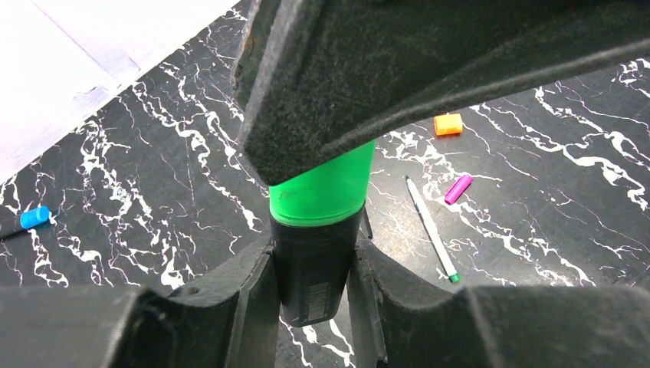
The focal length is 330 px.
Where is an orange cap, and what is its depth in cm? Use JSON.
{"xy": [448, 123], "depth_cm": 42.0}
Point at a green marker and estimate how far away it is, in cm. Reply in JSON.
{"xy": [316, 201], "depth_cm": 9.0}
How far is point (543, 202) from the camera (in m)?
0.37
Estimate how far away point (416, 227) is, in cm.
39.0
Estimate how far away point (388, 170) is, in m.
0.42
